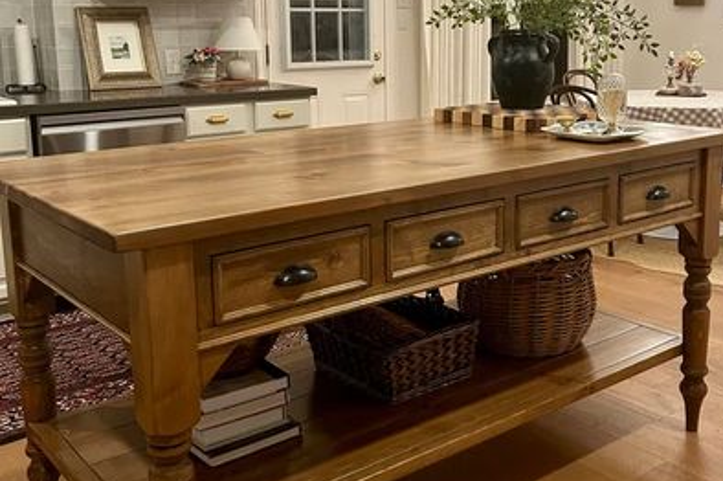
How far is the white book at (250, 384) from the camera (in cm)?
196.2
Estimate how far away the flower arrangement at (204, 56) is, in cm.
436.7
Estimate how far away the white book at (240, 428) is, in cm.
193.3
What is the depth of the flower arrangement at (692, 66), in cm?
500.8
